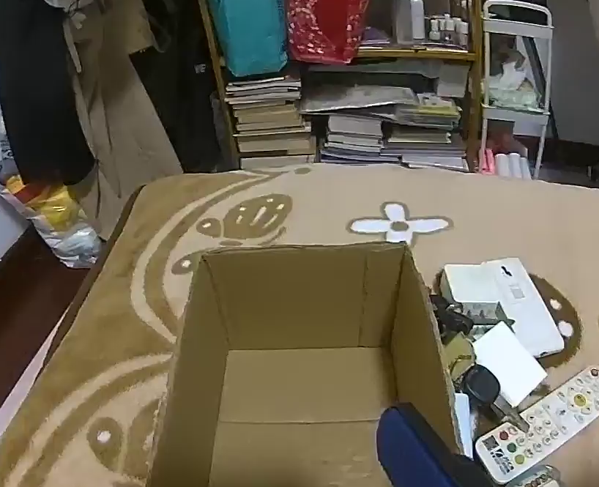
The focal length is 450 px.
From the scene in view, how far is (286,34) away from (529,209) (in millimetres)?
719

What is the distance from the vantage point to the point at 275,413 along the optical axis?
1.043ft

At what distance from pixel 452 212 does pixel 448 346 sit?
22.7cm

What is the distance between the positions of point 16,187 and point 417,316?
1018 mm

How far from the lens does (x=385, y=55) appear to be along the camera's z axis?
105.1 centimetres

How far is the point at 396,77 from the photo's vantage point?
114.5 cm

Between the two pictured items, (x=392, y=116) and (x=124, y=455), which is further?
(x=392, y=116)

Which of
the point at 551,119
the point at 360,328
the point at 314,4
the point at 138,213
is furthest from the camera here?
the point at 551,119

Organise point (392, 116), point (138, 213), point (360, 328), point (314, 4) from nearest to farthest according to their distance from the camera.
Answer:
point (360, 328) < point (138, 213) < point (314, 4) < point (392, 116)

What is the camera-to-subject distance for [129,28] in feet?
3.112

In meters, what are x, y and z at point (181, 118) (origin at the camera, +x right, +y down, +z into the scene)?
(-0.302, -0.337, 1.140)

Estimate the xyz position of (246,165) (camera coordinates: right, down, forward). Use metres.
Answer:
(-0.142, -0.215, 1.235)

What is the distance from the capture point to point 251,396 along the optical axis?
33.1cm

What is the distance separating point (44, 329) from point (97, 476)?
87.5 centimetres

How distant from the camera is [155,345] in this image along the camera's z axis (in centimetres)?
39.4

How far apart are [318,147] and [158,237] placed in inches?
30.44

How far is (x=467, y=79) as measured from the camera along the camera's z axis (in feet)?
3.649

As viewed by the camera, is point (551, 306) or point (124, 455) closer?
point (124, 455)

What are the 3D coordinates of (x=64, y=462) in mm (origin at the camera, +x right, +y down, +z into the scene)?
(-181, 177, 294)

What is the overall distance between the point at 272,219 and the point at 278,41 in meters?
0.648

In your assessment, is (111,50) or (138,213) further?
(111,50)

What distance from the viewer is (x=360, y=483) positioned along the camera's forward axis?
0.273 meters

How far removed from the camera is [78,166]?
0.993m
